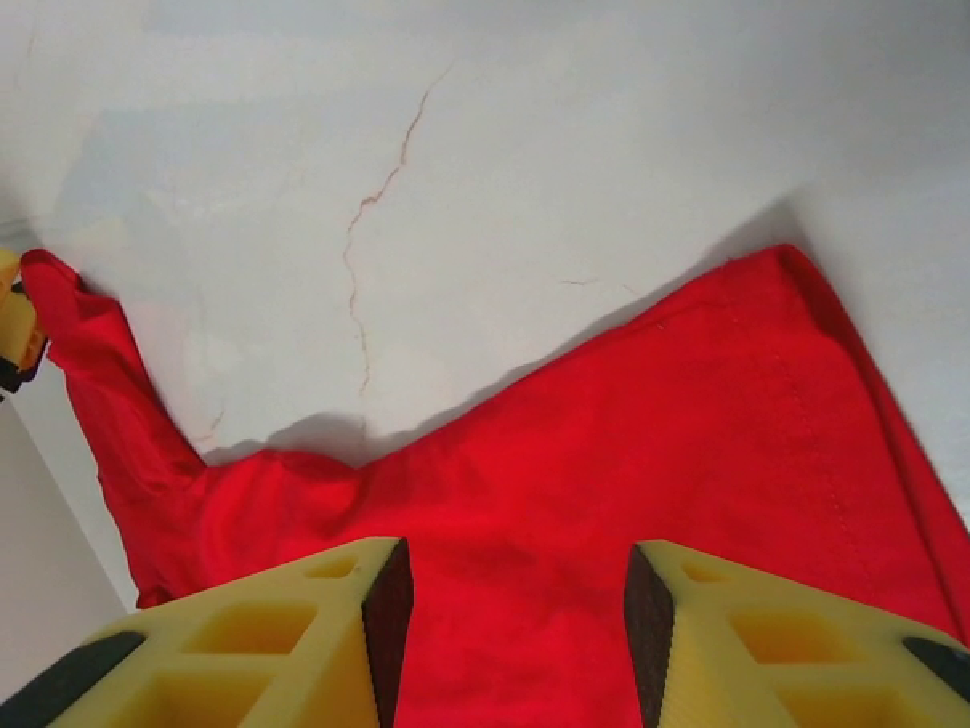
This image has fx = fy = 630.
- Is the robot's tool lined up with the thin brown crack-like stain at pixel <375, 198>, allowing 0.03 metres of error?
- no
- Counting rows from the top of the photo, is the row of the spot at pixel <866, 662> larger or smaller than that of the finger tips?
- larger
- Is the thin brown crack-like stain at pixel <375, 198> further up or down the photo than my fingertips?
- up
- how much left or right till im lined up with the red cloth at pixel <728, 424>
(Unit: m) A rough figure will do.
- right 0.05 metres
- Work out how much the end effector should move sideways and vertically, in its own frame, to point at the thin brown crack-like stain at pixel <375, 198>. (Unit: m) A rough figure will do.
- left 0.05 metres / up 0.02 metres
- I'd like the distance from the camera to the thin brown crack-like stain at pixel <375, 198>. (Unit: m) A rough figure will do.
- 0.20 metres
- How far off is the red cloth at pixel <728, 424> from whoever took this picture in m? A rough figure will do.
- 0.15 metres
